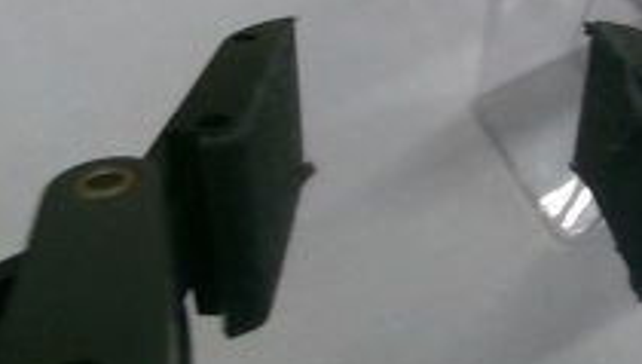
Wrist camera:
How far is the spot at 408,301 located from the spot at 619,292 in cm? Digits only. Answer: 6.0
How far off is the spot at 408,301 from whoever took this picture in cm? Digits only. Answer: 19.0
If you measured from the camera, would the spot at 331,78 or the spot at 619,292 be closer? Answer: spot at 619,292
Estimate the camera's range to the spot at 276,325. Answer in cm. Digits only. Answer: 19.3
Find the real distance, not the image one, between the spot at 301,7 and the spot at 389,29. Answer in cm. Digits only. Answer: 3.4
